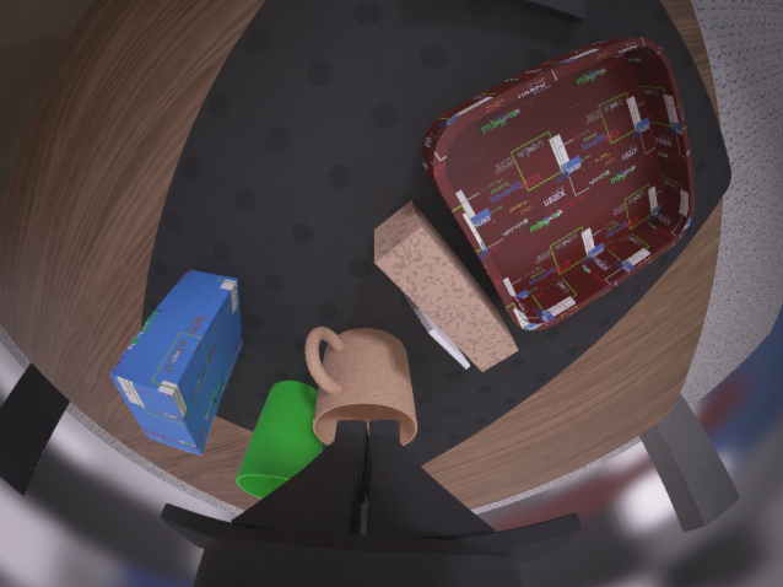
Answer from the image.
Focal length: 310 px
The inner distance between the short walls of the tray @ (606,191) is 7.4 in.
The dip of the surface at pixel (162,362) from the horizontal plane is 90°.
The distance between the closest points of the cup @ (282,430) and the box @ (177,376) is 1.9 in.
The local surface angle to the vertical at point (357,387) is 1°.
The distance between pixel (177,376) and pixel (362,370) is 5.2 in.
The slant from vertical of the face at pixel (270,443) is 7°.
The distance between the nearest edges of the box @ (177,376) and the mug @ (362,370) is 2.6 in.
